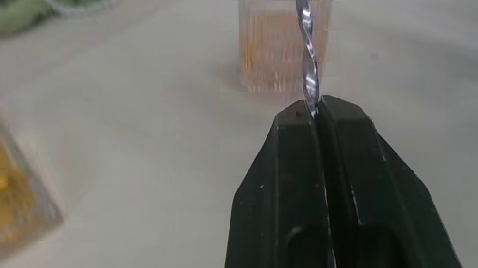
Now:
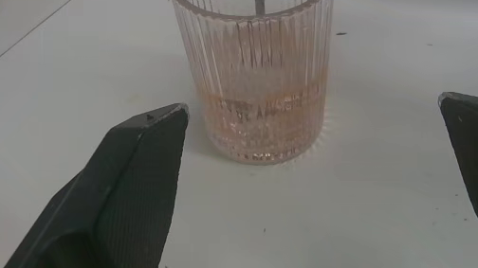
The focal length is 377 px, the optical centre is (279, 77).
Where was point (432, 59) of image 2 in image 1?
[440, 87]
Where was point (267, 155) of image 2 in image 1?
hidden
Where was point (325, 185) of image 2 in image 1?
hidden
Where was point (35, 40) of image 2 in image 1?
[151, 18]
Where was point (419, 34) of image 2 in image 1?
[437, 68]
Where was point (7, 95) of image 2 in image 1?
[129, 50]
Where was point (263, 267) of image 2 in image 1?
hidden
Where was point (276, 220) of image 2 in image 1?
hidden
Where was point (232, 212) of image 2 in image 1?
hidden
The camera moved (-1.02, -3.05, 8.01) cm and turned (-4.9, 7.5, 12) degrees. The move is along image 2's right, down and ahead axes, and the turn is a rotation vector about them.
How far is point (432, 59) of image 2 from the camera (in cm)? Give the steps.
Match in image 1: (440, 87)
Lens distortion: small
Without the rotation = (440, 87) rotated by (4.9, -7.5, -12) degrees = (381, 28)
Parallax in x = 381 - 432 = -51 px
Pixels from centre = 381 - 279 = 102 px
Depth = (focal length * move right - pixels from centre * move ahead) / parallax = (377 * (-1.02) - 102 * 8.01) / (-51) = (-384.54 - 817.02) / (-51) = -1201.56 / (-51) = 23.6 cm
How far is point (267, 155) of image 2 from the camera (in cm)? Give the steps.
Match in image 1: hidden, so can't triangulate
Depth by eye ~ 19.2 cm
